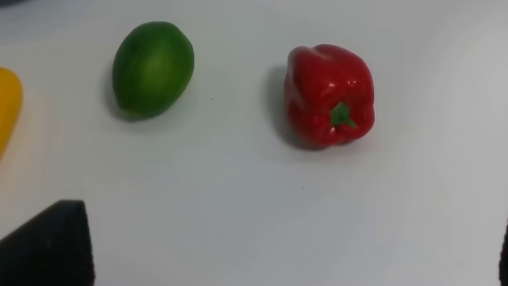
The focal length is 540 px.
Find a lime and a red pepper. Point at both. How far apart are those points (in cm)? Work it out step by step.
Lime: pixel (153, 69), depth ≈ 43.0 cm
Red pepper: pixel (328, 85), depth ≈ 41.7 cm
Difference across the image ≈ 13.9 cm
Depth difference = 43.0 - 41.7 = 1.3 cm
Total distance = √(difference across the image² + depth difference²) = √(13.9² + 1.3²) = 14.0 cm
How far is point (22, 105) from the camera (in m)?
0.45
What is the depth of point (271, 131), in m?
0.46
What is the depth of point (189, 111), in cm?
46.9
